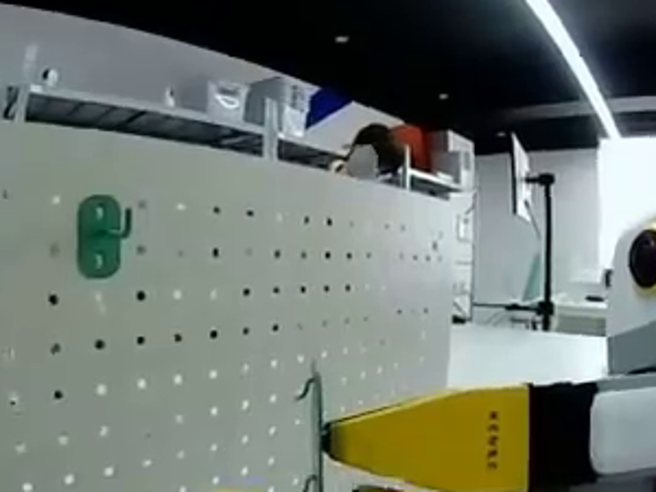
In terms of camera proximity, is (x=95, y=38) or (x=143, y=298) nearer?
(x=143, y=298)

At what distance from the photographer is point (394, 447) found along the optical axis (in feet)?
0.331

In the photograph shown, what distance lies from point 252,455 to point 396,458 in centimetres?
23.7

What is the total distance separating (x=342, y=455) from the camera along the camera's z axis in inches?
4.11

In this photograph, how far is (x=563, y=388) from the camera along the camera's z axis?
9.7cm

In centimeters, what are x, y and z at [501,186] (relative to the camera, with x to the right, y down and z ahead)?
(200.4, -69.7, 505.7)

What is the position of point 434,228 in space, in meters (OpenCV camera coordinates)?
(0.113, -0.019, 0.484)

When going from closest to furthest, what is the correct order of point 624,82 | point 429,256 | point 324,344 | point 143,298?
point 143,298, point 324,344, point 429,256, point 624,82

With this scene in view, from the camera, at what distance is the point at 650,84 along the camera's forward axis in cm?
368.7

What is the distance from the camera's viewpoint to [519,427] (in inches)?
3.70

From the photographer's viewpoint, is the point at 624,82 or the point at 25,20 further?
the point at 624,82

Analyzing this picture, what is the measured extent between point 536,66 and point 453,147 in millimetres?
1302

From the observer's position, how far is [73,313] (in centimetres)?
21.4

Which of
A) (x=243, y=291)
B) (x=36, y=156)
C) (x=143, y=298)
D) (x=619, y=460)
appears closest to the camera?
(x=619, y=460)

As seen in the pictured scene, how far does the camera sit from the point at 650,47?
3.045m

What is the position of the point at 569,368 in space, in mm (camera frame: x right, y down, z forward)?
(723, 351, 1207)

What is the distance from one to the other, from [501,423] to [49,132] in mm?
234

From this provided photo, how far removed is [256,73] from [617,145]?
4259mm

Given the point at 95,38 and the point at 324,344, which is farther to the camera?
the point at 95,38

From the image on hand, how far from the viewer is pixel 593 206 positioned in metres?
4.794

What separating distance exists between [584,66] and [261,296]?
12.396 feet

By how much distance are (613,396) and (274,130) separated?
2.686m

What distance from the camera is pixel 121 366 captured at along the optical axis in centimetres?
23.4
